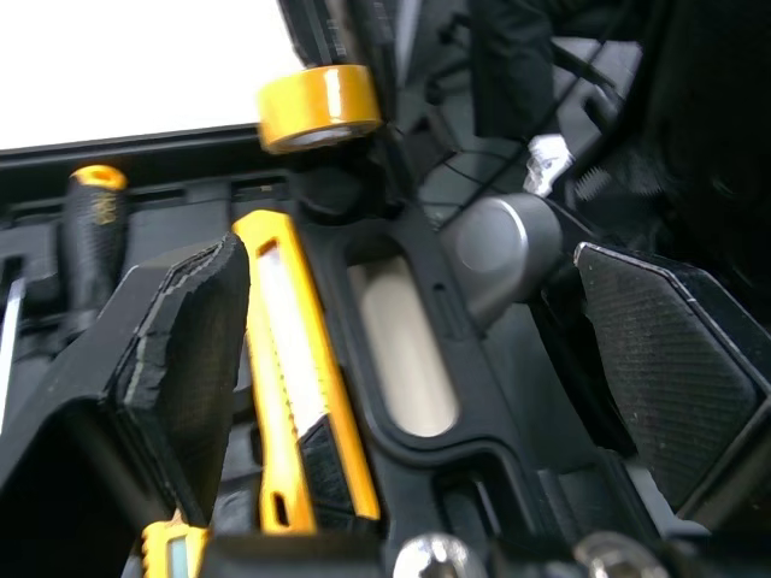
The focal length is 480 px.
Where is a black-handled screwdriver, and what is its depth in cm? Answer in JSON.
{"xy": [94, 217], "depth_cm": 19.8}
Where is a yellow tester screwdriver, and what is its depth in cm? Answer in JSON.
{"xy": [309, 432], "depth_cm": 16.1}
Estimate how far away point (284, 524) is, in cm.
14.7
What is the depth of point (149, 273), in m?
0.07
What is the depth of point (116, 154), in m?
0.20
